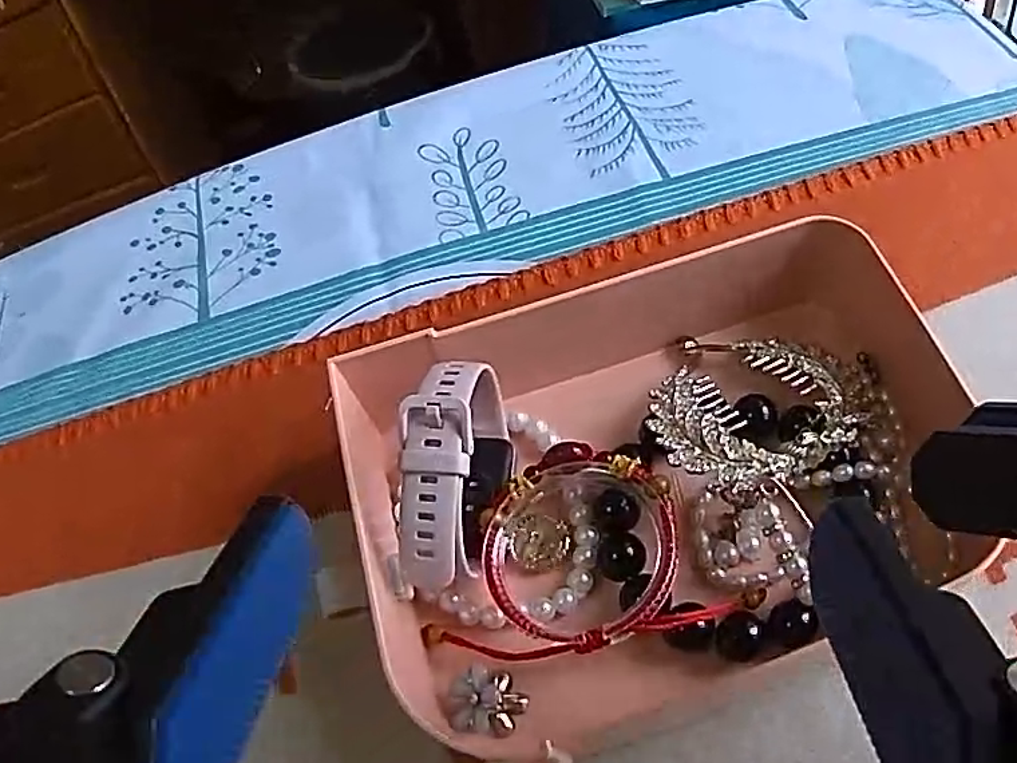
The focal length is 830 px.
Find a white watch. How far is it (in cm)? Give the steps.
Location: (455, 408)
Edge pixels: (451, 583), (455, 362)
Apparent size = sqrt((455 - 451)^2 + (583 - 362)^2) = 221 px
True size: about 6.3 cm
Depth = focal length * true size / apparent size = 830 * 6.3 / 221 = 23.7 cm
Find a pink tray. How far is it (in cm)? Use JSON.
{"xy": [573, 360], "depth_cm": 28.0}
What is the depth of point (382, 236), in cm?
35.0
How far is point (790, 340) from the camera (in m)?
0.278
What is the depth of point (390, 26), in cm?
122.8
